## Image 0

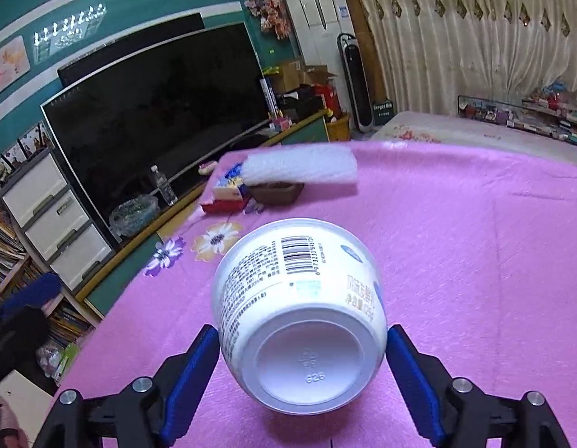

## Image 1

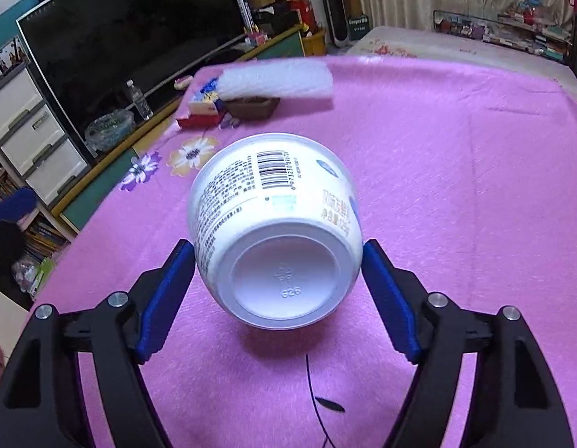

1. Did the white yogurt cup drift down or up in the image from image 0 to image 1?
up
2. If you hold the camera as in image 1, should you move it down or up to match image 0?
up
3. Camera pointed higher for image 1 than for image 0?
no
